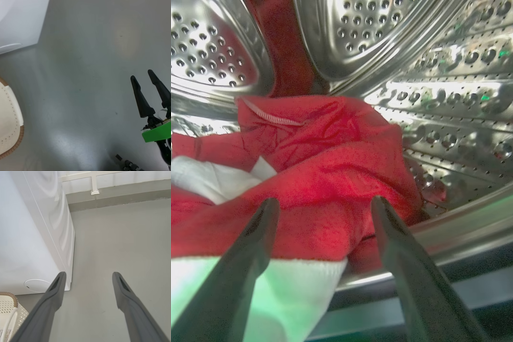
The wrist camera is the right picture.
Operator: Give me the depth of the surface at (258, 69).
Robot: about 32.6 cm
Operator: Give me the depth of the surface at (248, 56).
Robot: about 31.2 cm
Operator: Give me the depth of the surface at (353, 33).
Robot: about 31.6 cm
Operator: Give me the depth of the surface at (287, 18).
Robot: about 28.6 cm
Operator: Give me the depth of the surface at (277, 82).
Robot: about 33.9 cm
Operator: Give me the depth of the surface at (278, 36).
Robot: about 30.0 cm
